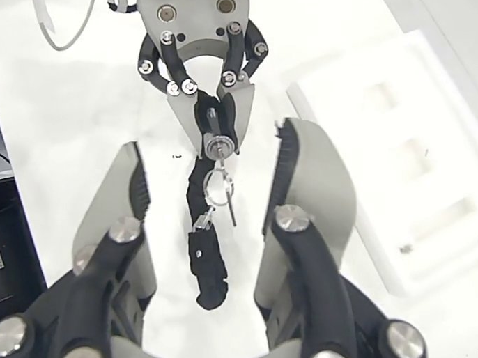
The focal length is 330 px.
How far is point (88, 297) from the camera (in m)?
0.071
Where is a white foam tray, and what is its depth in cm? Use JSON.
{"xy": [438, 196], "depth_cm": 41.5}
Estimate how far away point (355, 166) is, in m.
0.414
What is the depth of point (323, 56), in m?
0.487
